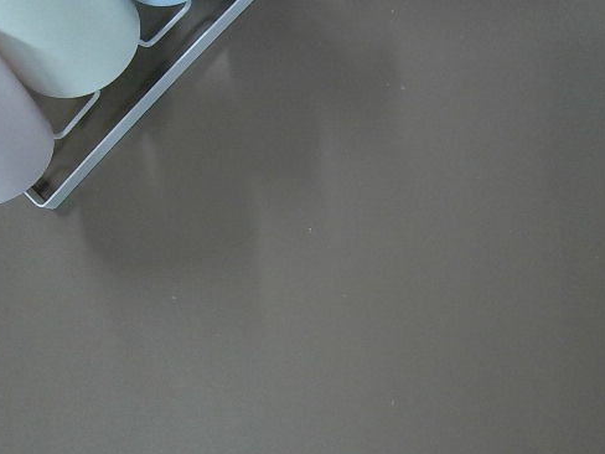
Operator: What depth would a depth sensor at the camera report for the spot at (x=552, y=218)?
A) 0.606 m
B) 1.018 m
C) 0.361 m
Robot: C
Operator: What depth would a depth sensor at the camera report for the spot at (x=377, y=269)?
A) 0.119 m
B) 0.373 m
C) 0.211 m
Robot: B
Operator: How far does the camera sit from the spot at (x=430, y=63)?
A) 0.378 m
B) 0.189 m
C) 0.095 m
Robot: A
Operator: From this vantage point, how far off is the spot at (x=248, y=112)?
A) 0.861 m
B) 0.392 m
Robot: B
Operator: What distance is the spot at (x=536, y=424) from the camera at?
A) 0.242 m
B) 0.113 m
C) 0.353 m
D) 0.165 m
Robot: C
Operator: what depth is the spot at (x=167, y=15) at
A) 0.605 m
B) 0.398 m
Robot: B
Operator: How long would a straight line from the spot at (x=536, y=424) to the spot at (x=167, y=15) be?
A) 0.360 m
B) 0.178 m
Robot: A
